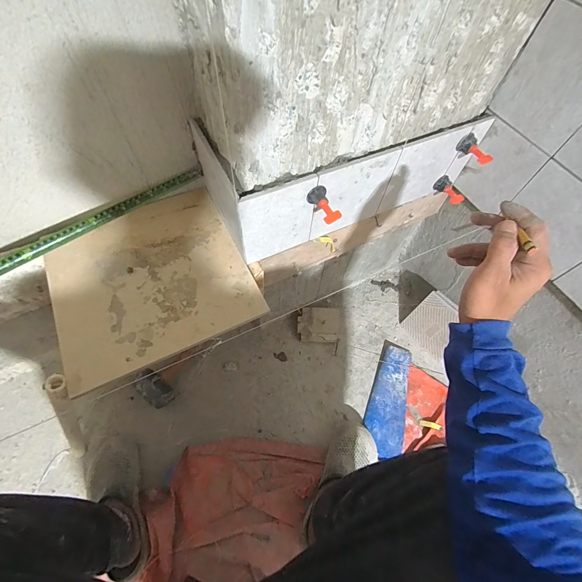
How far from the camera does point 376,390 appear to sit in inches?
31.67

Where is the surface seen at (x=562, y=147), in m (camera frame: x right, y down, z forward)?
(0.406, -0.214, 0.458)

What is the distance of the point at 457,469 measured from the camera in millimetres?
306

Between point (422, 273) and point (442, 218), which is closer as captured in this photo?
point (442, 218)

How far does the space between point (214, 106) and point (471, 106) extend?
0.423 m

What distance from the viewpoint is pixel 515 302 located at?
30.0cm

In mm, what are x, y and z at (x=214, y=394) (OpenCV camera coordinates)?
(-200, 271, 802)

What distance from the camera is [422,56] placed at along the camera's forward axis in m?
0.382

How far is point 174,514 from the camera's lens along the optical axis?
0.662m

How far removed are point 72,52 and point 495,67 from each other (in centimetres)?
57.8

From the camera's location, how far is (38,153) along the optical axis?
432 mm

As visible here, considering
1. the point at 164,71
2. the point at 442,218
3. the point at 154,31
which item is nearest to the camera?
the point at 154,31

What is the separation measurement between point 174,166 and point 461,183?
561mm

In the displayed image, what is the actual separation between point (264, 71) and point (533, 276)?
33.0 cm

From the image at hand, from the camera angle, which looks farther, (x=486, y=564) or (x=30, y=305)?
(x=30, y=305)

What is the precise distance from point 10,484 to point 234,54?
0.974m

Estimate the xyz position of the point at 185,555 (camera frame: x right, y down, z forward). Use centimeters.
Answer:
(-21.7, 54.1, 62.8)

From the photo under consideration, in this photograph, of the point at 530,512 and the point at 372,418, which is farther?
the point at 372,418

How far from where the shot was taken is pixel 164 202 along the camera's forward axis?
1.897 ft

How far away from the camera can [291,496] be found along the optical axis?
27.06 inches

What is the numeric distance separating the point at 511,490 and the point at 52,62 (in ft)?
2.157

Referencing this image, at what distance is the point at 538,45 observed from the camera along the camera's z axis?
43.9cm

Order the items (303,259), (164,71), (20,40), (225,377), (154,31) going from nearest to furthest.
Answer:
1. (20,40)
2. (154,31)
3. (164,71)
4. (303,259)
5. (225,377)
